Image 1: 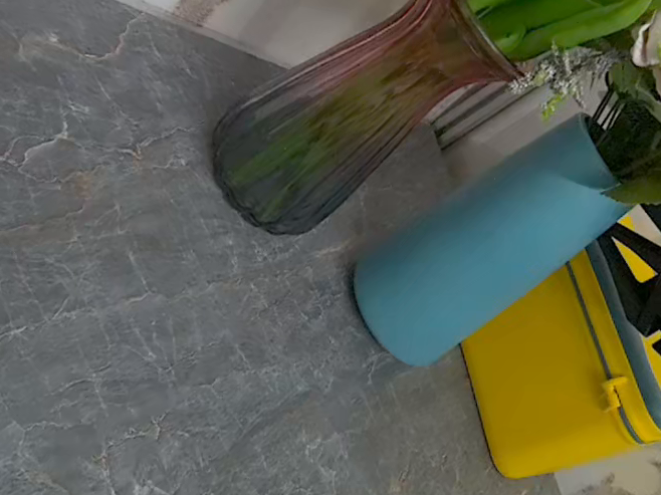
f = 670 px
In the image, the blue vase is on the right.
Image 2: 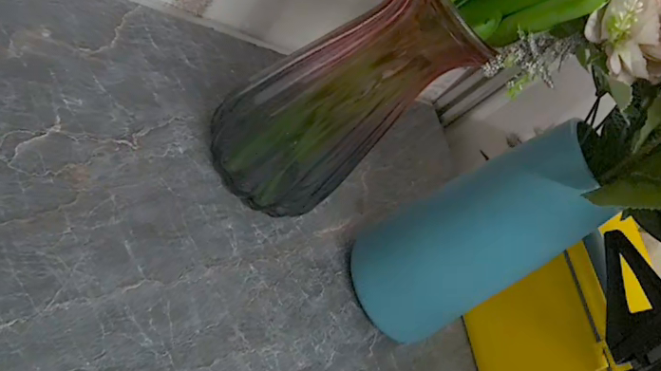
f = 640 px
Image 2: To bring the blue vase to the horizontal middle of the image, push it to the left.
